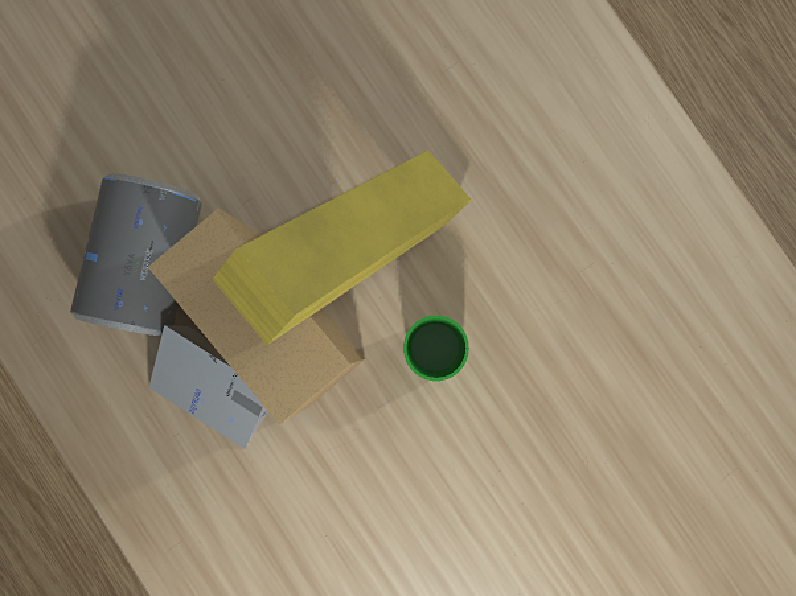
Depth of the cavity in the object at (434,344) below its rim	5 cm
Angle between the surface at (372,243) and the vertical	41 deg
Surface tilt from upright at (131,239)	81 deg
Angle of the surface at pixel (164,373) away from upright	43 deg
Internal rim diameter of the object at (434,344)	4 cm
